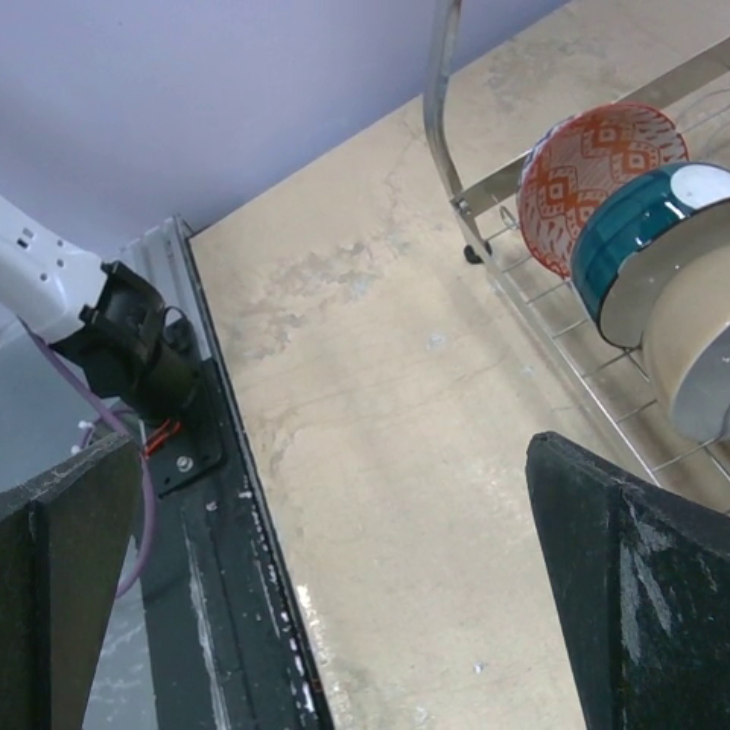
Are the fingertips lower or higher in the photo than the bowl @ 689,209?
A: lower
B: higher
A

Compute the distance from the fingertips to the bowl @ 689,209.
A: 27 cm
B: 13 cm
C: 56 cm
A

